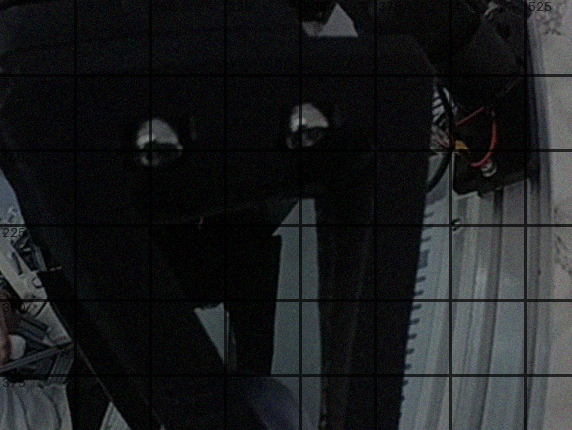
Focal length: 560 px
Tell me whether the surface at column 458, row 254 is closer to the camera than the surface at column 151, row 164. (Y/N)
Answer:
N
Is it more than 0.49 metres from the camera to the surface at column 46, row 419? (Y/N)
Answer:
Y
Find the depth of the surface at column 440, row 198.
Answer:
about 0.414 metres
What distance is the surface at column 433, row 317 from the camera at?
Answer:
about 0.358 metres
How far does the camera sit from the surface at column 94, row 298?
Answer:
about 0.063 metres
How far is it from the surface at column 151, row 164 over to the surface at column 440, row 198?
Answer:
about 0.371 metres
